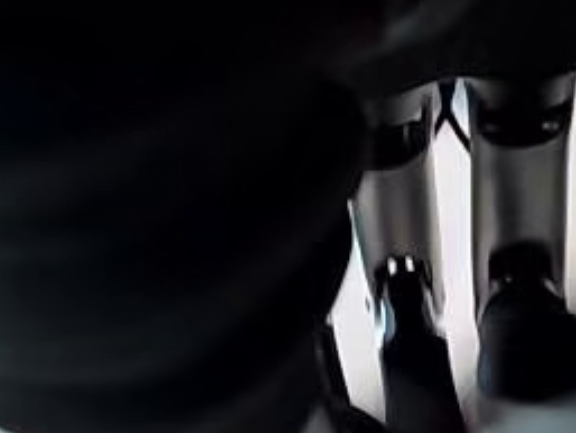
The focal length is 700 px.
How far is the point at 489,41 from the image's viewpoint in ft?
0.353

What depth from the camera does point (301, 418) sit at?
0.367 ft

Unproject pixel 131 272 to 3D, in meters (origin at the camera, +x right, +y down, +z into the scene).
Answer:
(-0.017, 0.006, 0.079)

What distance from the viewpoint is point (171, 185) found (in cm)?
7.5

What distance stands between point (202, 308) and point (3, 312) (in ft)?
0.069

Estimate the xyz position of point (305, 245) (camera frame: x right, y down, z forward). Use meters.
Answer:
(0.002, 0.004, 0.087)

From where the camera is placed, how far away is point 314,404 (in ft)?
0.364

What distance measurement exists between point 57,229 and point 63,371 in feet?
0.074

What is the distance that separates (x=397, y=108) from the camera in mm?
153

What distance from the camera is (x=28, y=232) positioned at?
0.246ft

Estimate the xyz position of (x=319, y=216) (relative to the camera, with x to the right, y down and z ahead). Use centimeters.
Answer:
(0.4, 0.0, 8.5)

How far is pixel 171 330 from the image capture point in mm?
85

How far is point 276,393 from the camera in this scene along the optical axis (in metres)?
0.097

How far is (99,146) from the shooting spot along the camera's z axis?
0.070 m

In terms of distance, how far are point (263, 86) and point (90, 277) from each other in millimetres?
27
